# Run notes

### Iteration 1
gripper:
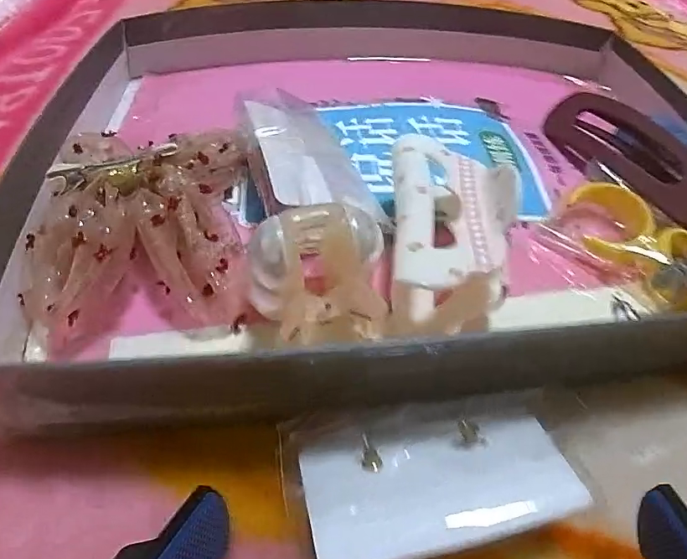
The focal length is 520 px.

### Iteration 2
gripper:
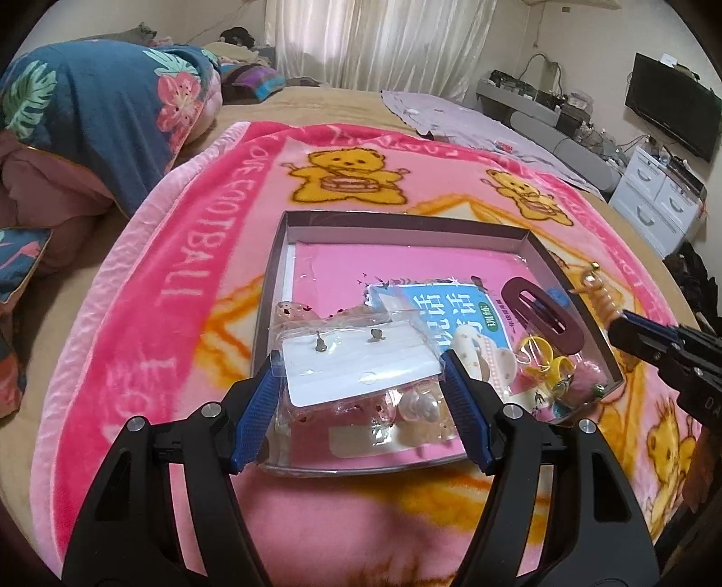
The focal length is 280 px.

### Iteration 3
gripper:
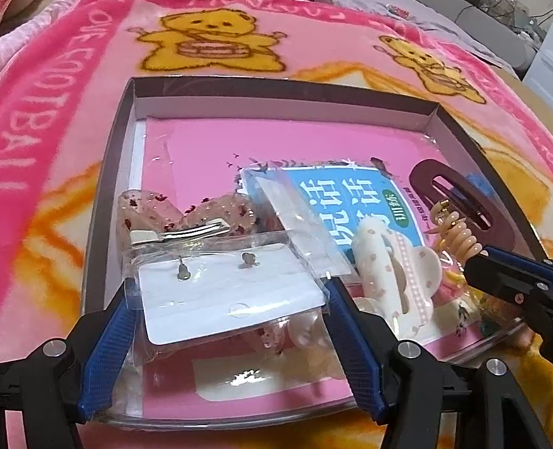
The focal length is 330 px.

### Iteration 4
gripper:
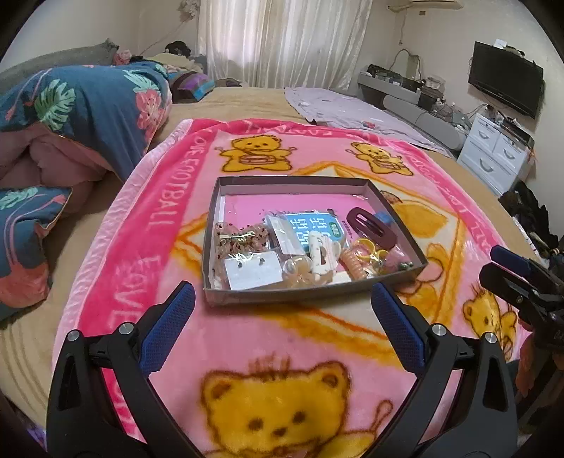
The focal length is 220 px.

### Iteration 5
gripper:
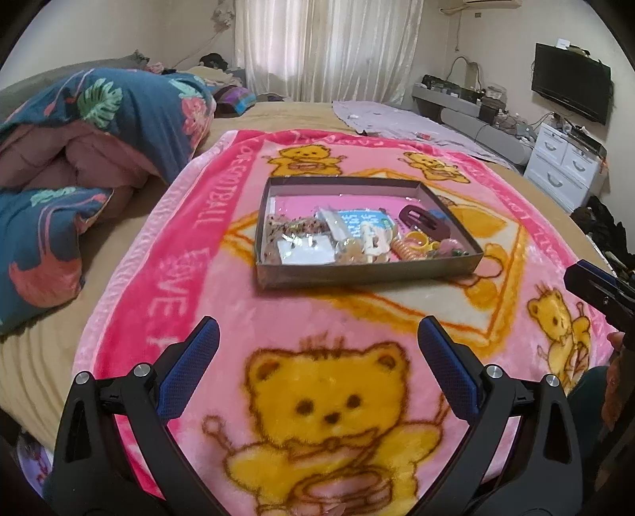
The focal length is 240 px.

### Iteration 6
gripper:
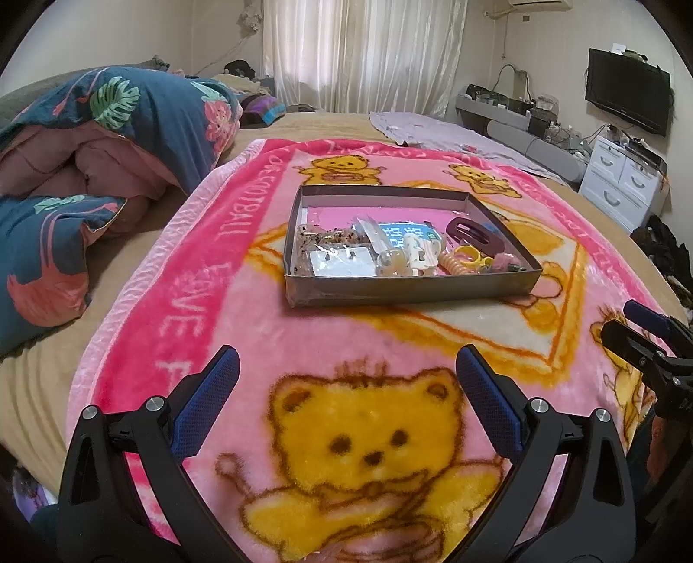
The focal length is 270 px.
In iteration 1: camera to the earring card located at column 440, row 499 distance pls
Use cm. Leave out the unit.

11

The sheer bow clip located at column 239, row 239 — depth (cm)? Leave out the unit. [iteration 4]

27

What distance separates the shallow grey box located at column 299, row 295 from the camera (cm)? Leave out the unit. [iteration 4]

23

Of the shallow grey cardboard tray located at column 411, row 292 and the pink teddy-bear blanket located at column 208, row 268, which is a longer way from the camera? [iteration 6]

pink teddy-bear blanket

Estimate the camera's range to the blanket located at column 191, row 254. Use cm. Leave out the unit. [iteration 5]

31

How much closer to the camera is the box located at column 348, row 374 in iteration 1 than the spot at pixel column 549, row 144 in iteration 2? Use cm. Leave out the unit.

138

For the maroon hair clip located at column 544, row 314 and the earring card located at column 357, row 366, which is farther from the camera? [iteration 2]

maroon hair clip

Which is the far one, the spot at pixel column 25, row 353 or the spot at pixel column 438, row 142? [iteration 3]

spot at pixel column 438, row 142

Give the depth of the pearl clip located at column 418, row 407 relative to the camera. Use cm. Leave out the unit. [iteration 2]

15

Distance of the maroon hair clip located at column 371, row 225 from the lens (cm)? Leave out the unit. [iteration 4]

33

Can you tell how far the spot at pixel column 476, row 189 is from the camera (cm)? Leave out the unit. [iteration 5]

54

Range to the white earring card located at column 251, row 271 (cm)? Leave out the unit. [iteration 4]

24

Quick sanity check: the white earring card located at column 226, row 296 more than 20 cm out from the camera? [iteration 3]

no

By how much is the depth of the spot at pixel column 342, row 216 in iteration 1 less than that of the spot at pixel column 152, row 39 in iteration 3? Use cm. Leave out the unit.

20

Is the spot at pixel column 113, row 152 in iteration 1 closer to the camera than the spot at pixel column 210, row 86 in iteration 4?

yes

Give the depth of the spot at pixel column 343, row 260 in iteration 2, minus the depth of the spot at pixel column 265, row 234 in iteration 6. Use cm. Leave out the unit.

-9

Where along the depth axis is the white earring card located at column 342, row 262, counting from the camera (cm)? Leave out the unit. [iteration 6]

27

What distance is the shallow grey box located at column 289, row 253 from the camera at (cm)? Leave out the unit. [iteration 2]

27

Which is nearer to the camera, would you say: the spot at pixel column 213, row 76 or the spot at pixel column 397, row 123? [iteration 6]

spot at pixel column 397, row 123

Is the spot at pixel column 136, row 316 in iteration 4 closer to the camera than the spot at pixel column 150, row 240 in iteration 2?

yes

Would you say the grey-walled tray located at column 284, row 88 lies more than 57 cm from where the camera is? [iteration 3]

no

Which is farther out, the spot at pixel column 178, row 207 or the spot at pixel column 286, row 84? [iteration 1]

spot at pixel column 286, row 84

